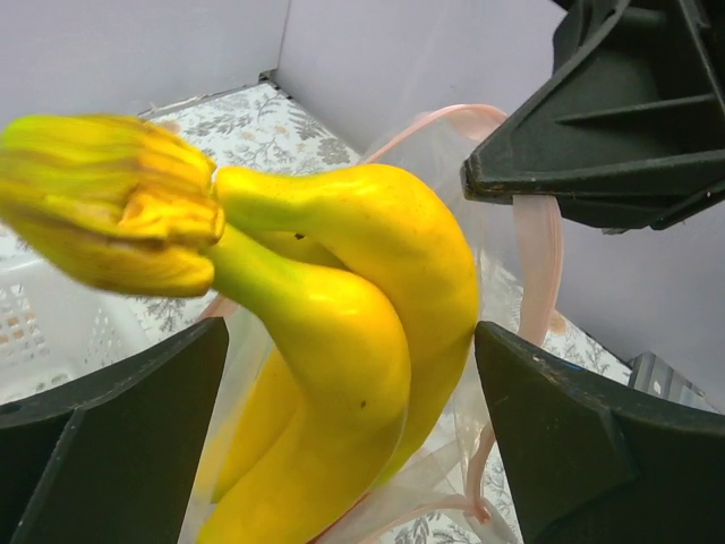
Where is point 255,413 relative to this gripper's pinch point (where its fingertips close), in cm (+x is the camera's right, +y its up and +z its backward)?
(-3.2, -2.8, 0.0)

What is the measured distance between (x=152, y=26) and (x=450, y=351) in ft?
1.933

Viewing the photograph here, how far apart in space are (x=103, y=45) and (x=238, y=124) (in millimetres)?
188

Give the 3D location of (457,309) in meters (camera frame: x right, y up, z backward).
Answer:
(0.029, -0.009, -0.124)

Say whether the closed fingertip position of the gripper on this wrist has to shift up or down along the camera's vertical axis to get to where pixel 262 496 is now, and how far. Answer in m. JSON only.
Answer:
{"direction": "down", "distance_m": 0.050}

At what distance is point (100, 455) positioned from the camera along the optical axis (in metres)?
0.076

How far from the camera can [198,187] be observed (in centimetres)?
10.0

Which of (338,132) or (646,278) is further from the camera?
(338,132)

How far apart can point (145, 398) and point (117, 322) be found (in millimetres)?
242

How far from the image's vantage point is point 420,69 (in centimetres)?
61.9

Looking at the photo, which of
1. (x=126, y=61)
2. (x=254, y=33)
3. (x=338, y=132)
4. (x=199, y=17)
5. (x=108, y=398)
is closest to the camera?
(x=108, y=398)

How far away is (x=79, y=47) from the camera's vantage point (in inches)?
19.13

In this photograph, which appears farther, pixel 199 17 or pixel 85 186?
pixel 199 17

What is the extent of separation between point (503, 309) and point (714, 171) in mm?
469

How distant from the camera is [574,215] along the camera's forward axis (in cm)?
15.8

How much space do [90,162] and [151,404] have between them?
52 millimetres

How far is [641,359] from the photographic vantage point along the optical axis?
2.045 feet

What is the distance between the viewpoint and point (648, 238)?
0.549 m

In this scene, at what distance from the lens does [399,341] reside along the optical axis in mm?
116

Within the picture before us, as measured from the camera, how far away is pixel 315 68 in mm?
725

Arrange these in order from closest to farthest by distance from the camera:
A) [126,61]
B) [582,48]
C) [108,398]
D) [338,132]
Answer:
[108,398] → [582,48] → [126,61] → [338,132]

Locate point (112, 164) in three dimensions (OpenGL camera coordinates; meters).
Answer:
(-0.049, 0.023, -0.090)

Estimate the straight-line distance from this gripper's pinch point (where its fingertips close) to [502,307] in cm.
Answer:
48.7

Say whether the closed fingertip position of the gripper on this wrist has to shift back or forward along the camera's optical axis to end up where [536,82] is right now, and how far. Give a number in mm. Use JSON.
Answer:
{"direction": "forward", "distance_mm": 391}

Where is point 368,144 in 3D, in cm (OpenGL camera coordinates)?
(2.5, 21.6, -72.8)

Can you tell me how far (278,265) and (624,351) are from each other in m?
0.687

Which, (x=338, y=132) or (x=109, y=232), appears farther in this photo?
(x=338, y=132)
